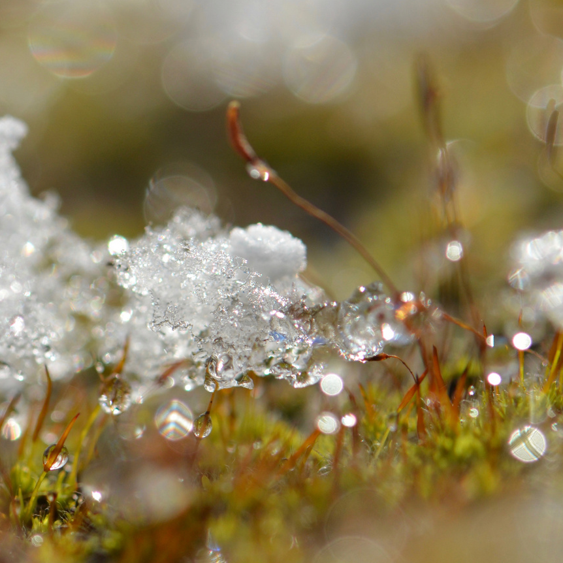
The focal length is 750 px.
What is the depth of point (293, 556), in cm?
4.1
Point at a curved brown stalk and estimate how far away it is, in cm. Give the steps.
Location: (291, 194)
Opposite edges: (227, 117), (398, 290)
Size in pixels = √((398 - 227)² + (290 - 117)²) = 243 px
Physical size ≈ 1.8 cm
Depth = focal length × physical size / size in pixels = 750 × 1.8 / 243 = 5.6 cm
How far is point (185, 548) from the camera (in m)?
0.04
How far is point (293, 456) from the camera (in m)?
0.05
